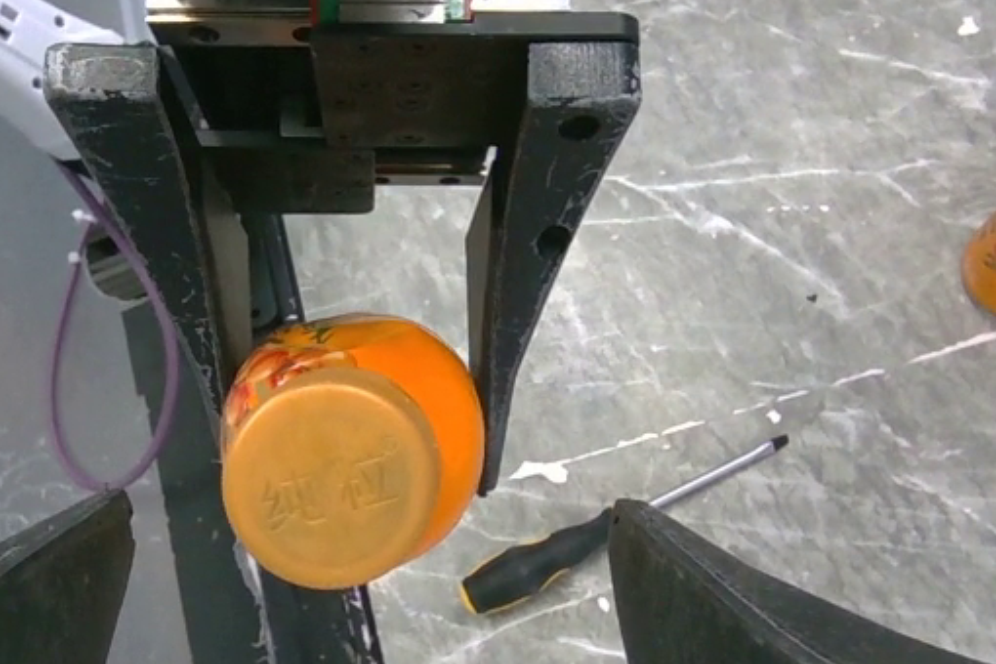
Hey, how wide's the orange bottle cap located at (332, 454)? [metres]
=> 0.040 m
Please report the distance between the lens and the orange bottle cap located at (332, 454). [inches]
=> 6.0 in
